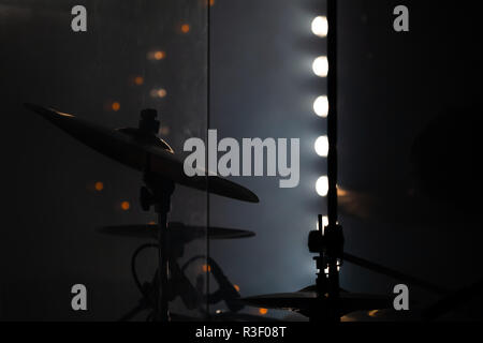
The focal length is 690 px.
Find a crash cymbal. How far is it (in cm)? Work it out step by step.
Pixel: (141, 153)
Opposite edges: (25, 104), (257, 200)
Span in the image = sqrt((257 - 25)^2 + (200 - 104)^2) = 251 px
Physical span: about 42.0 cm
Distance from the camera = focal length * physical span / span in the image = 690 * 42.0 / 251 = 115.5 cm
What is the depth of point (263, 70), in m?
1.565
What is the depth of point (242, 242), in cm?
155.3
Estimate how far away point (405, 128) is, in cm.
156.9
